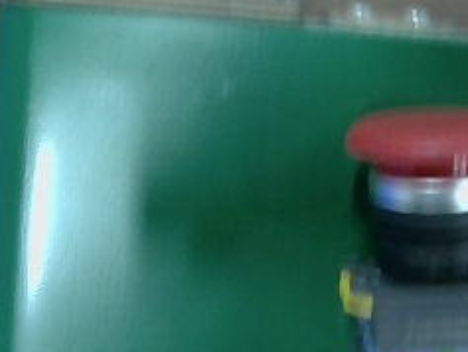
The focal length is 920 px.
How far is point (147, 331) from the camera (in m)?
0.24
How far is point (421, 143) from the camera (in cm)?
22.8
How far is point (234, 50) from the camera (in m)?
0.23
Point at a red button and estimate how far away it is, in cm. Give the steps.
Pixel: (415, 143)
Edge pixels: (431, 107), (431, 176)
Span in the image = 176 - 107 = 69 px
Actual span ≈ 1.8 cm
Depth = focal length · actual span / span in the image = 920 · 1.8 / 69 = 24.0 cm
